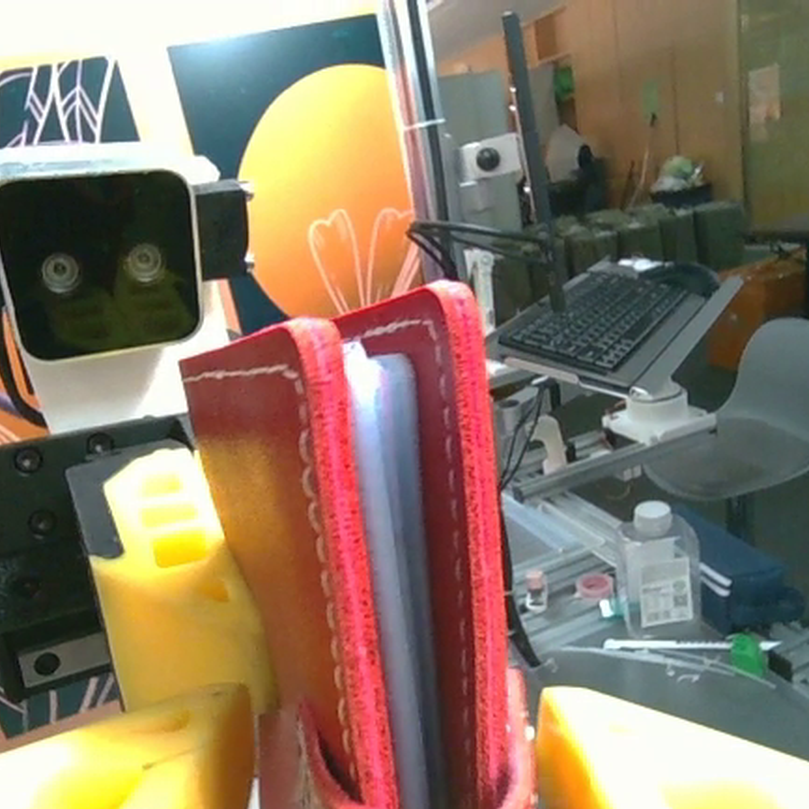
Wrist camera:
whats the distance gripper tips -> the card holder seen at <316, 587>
28 millimeters.
